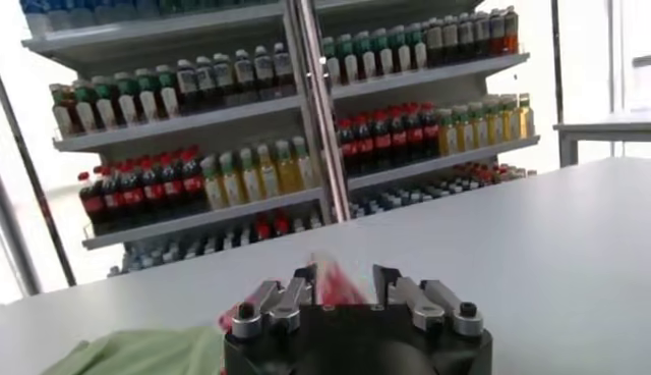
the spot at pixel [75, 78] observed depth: 156 cm
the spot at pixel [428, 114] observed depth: 137 cm
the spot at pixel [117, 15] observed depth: 117 cm
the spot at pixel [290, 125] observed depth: 159 cm
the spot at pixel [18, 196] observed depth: 170 cm
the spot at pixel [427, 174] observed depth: 163 cm
